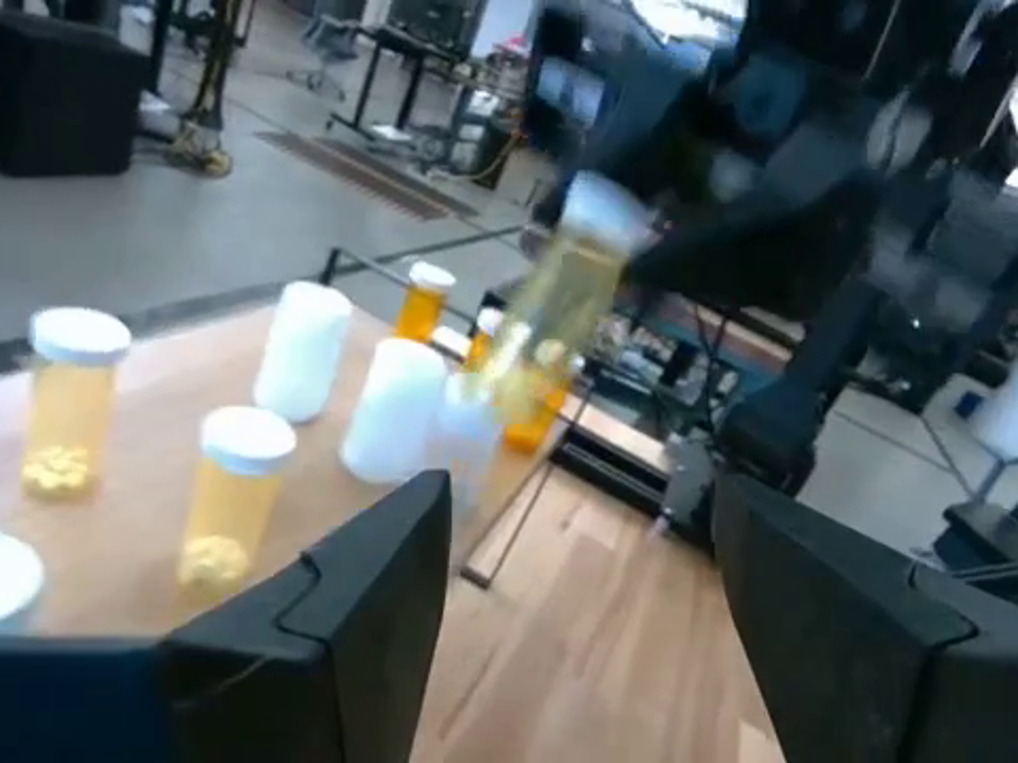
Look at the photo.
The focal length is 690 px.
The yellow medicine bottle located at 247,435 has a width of 0.024 m.
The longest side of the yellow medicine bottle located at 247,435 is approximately 0.062 m.
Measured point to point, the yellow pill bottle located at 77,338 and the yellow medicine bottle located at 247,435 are 0.066 m apart.
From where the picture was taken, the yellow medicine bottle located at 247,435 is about 0.210 m away.
